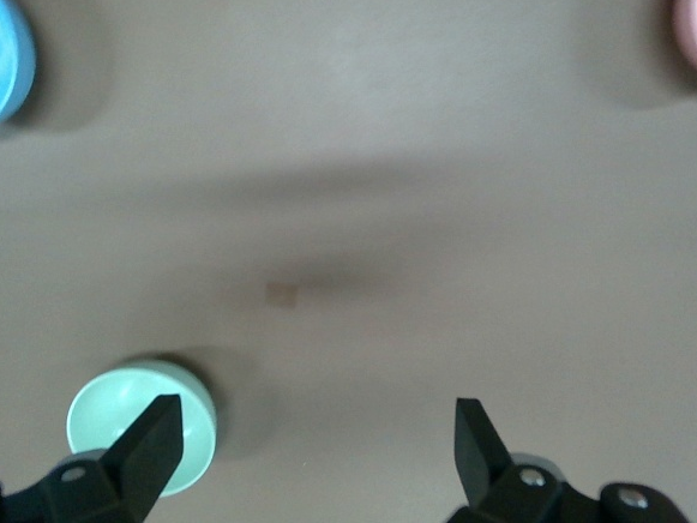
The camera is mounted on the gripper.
Query: Estimate how much forward motion is left before the fingertips draw even with the green bowl at 110,407.
A. 273 millimetres
B. 542 millimetres
Result: A
Query: How big is the sideways gap from the hand to the green bowl at 110,407, and which way?
A. 223 millimetres to the left
B. 223 millimetres to the right
Result: A
Query: The green bowl at 110,407 relative to the end effector axis, up/down, as seen from the wrist camera?
A. 138 millimetres down
B. 138 millimetres up
Result: A
